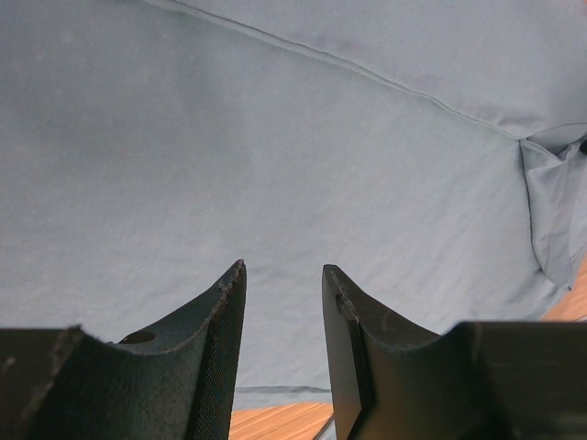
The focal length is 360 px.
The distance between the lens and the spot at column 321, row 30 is 0.192 m.
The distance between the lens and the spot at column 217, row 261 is 0.234 m.
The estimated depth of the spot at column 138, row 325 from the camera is 0.232 m.
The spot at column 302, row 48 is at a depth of 0.192 m.
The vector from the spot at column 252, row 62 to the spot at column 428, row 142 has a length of 0.142 m.
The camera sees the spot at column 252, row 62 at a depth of 0.185 m.
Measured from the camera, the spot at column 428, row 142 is 0.260 m away.
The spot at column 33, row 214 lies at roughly 0.176 m from the camera.
